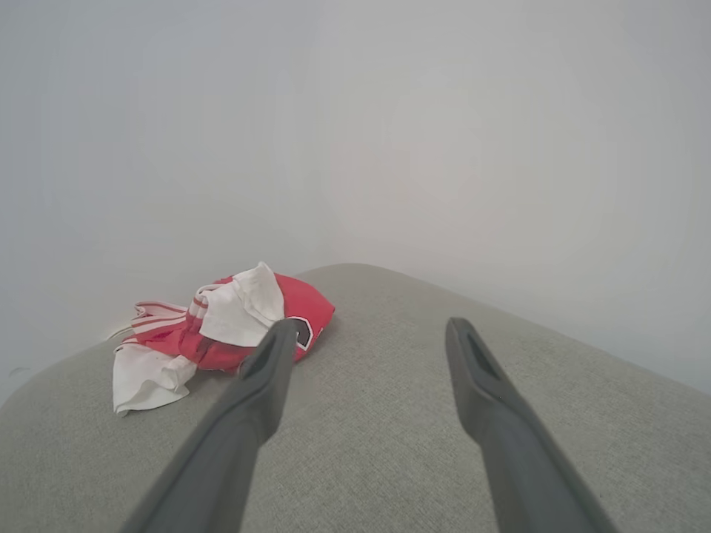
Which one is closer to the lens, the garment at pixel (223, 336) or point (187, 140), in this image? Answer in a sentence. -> The closer one is the garment at pixel (223, 336).
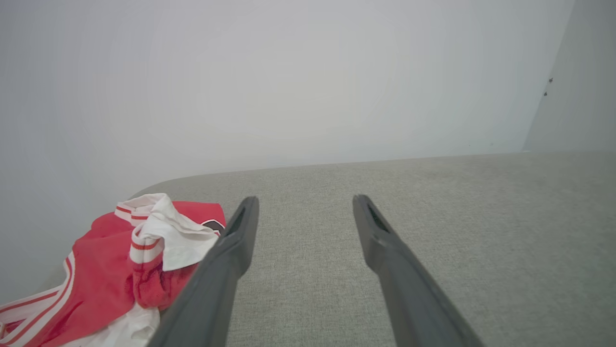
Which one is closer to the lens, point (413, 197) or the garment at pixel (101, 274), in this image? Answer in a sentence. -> The closer one is the garment at pixel (101, 274).
